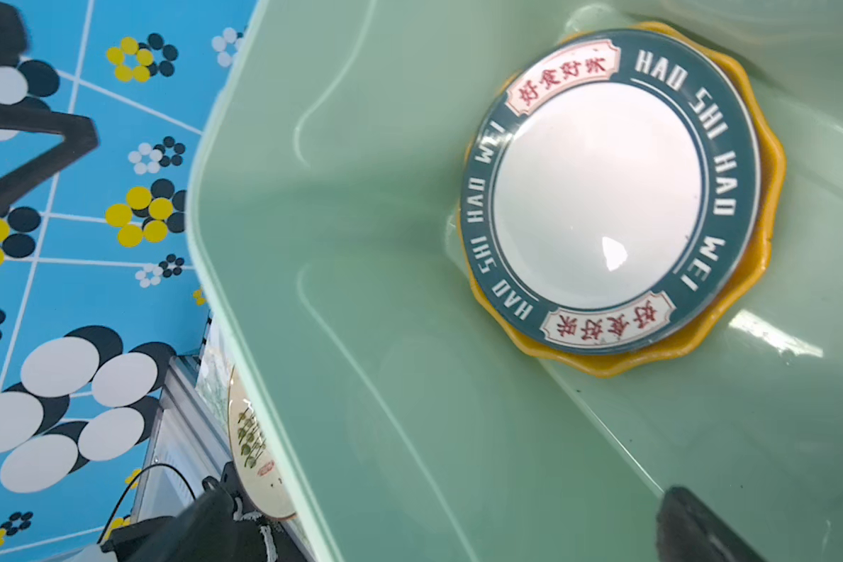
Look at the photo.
move to the yellow scalloped plate at (771, 177) in tool frame - right by 159 mm, up by 15 mm and forward by 153 mm
lens-to-white dark-rimmed lettered plate at (600, 198) distance - 266 mm
the white dark-rimmed lettered plate at (600, 198) sideways distance from gripper - right by 94 mm
